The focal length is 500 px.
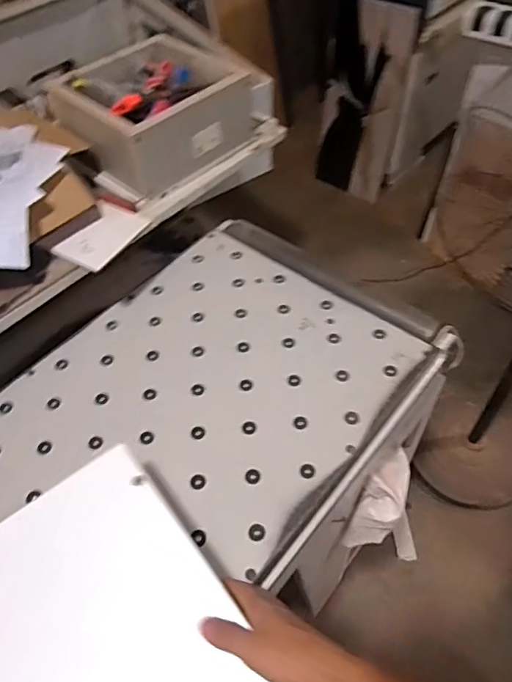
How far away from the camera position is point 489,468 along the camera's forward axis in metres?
1.523

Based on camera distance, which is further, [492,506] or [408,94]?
[408,94]

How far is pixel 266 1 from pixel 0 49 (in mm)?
1498

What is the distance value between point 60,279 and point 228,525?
1.372 ft

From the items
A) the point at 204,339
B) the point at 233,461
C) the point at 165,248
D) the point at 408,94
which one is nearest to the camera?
the point at 233,461

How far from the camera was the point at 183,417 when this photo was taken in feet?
2.316

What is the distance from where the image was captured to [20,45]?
1148 millimetres

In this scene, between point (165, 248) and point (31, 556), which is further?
point (165, 248)

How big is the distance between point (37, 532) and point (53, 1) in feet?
3.920

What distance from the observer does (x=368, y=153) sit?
219.2cm

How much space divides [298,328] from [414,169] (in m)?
1.747

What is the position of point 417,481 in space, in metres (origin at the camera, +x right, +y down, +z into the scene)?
(0.519, 0.453, 1.606)

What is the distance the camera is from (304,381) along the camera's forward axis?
2.388ft

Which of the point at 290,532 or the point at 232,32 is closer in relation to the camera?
the point at 290,532

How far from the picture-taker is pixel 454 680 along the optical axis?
4.020ft

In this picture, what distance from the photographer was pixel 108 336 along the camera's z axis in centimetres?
80.1

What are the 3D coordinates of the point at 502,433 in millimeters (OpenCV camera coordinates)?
(780, 291, 1576)

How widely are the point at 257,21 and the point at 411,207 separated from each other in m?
1.082

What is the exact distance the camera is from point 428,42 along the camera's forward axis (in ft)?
6.130

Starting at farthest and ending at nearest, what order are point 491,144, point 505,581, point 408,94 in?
point 408,94, point 491,144, point 505,581

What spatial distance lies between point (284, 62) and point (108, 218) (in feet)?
6.892

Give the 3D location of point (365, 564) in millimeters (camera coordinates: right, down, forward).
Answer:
(307, 625, 1396)

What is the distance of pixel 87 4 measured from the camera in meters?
1.199
